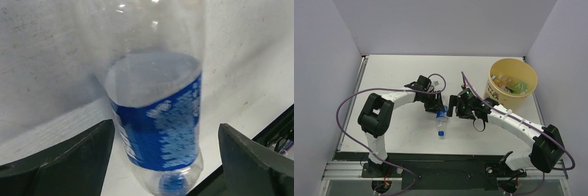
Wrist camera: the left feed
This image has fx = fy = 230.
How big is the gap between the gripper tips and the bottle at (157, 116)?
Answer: 15 millimetres.
